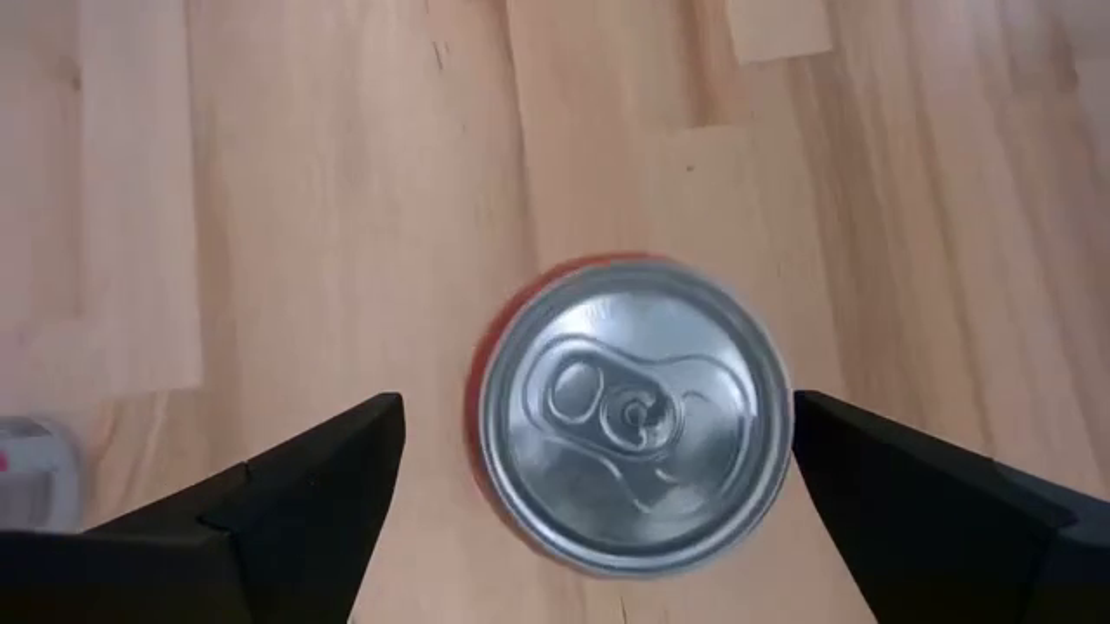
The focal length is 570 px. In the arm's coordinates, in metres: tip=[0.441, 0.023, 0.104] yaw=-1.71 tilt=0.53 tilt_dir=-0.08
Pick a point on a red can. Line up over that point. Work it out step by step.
Red can: pixel (633, 416)
Where the gripper would land: (604, 410)
Error right in the picture ≈ 0.004 m
Error up in the picture ≈ -0.001 m
Picture right, in the arm's axes = (cos(yaw), sin(yaw)) = (cos(-1.71), sin(-1.71)) = (-0.139, -0.990)
Picture up, in the arm's axes = (-sin(yaw), cos(yaw)) = (0.990, -0.139)
Move = error right × picture right + error up × picture up = 0.004 × (-0.139, -0.990) + (-0.001) × (0.990, -0.139) = (-0.002, -0.004) m
New position = tip + move = (0.441, 0.023) + (-0.002, -0.004) = (0.439, 0.019) m
Length of the move = √((-0.002)² + (-0.004)²) = 0.004 m
Lined up already (within 0.02 m)? 0.004 < 0.02, so yes
